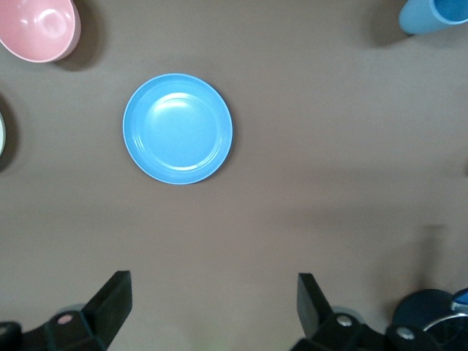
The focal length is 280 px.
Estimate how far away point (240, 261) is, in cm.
58.7
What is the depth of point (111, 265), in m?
0.597
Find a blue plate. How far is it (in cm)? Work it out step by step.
Location: (178, 128)
Endpoints: (177, 73), (177, 184)
Span in the image = 184 - 73 = 111 px
True span ≈ 20.0 cm
Distance = focal length × true span / span in the image = 280 × 20.0 / 111 = 50.5 cm
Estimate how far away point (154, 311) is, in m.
0.620
